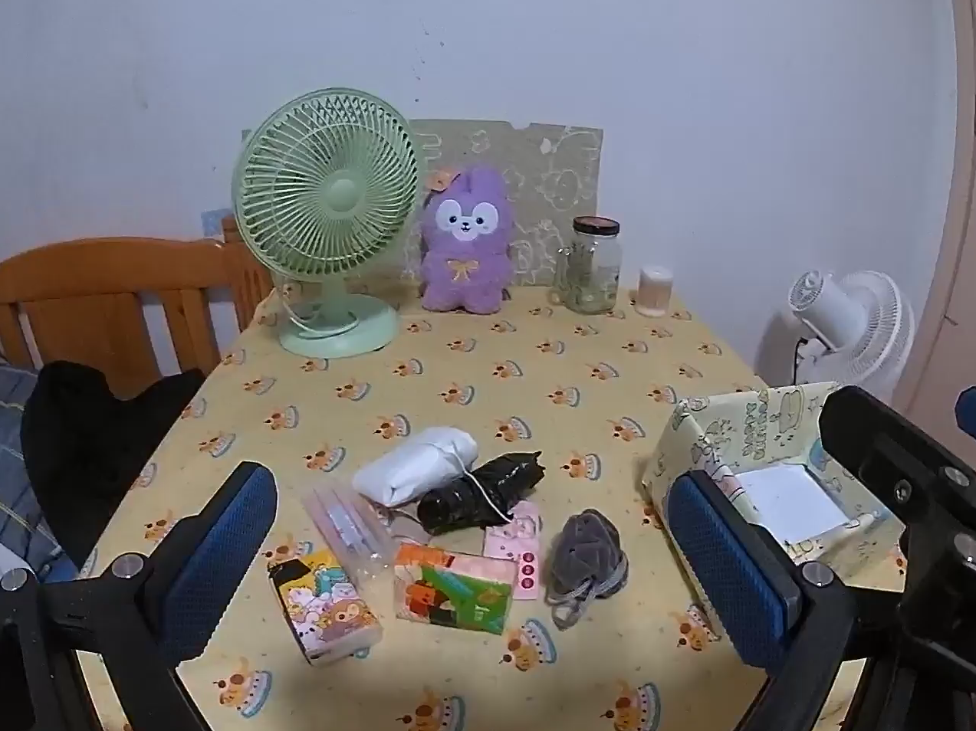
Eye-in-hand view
- Does the green fan come after or before the image centre in a left-to-right scan?
A: after
B: before
- B: before
- A laser rangefinder at the camera fires one pulse that strikes both the purple plush and the green fan. Does the reflection off the purple plush come back later?
A: no
B: yes
- B: yes
- If someone said the purple plush is farther from the camera than the green fan, would they be right or wrong?
A: wrong
B: right
- B: right
- Within the frame, could more equal-width items be lined up side by side to the left of the green fan than to its right?
A: yes
B: no
- B: no
